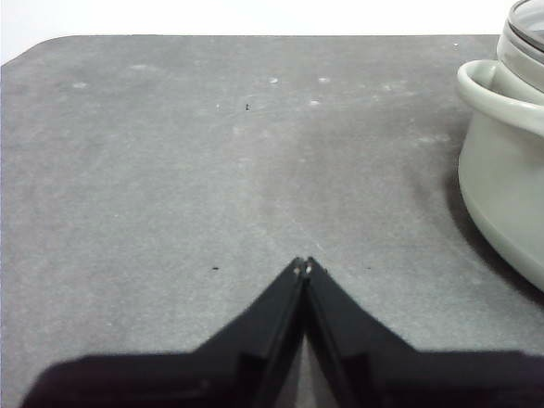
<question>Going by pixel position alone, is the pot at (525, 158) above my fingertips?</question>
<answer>Yes.</answer>
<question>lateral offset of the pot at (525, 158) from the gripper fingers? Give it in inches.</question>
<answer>The lateral move that lines the hand up with the pot at (525, 158) is 4.6 in right.</answer>
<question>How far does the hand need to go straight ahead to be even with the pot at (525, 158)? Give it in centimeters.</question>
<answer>Moving straight along its axis, the tool tip reaches the level of the pot at (525, 158) after 9.8 cm.</answer>
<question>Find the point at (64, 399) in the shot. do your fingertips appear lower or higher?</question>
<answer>In the shot, the fingertips appear higher than the point at (64, 399).</answer>
